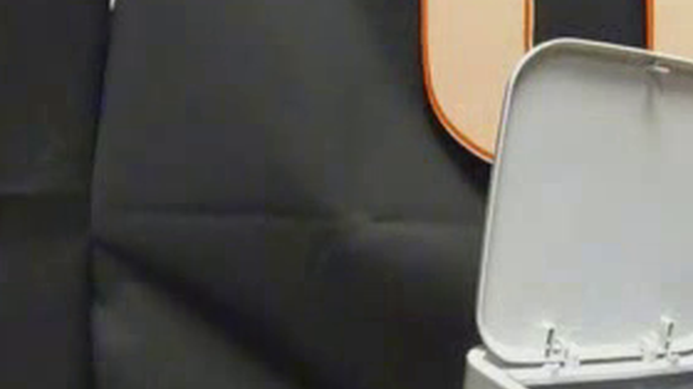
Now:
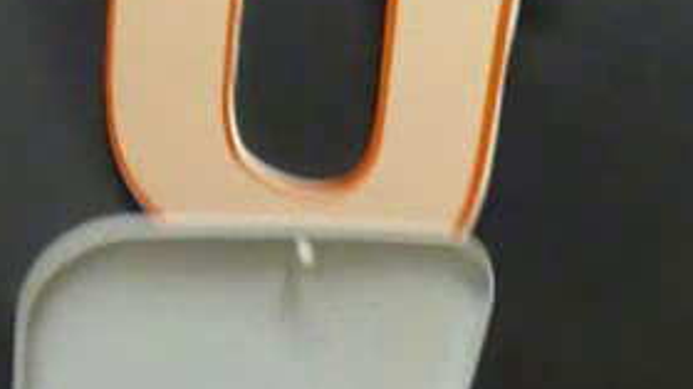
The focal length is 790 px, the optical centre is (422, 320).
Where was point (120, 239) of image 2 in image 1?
[572, 62]
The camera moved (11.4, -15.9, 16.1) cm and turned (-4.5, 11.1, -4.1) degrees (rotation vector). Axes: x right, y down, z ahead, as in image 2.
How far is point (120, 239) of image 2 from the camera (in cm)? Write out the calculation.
Match in image 1: (572, 62)
Lens distortion: too large to triangulate
Depth by eye ≈ 24.3 cm
